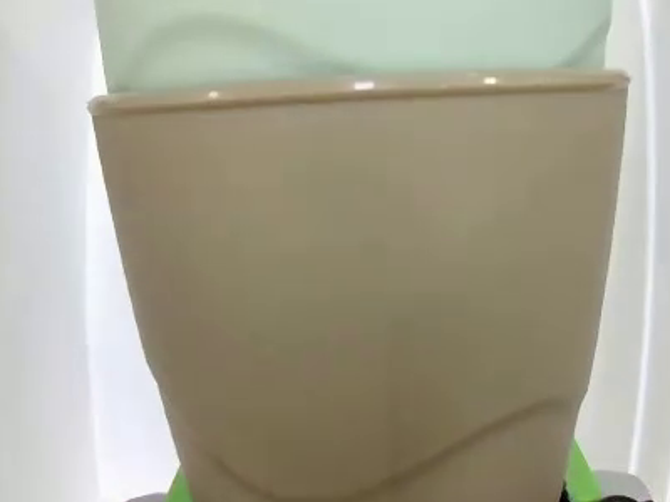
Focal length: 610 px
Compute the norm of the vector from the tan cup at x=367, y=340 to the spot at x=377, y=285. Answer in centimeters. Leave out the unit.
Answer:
0.7
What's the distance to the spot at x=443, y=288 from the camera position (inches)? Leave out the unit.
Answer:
2.5
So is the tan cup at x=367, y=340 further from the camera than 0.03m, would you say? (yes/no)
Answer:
yes
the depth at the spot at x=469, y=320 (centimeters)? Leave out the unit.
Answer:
6.5
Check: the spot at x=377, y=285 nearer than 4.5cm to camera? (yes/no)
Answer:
no
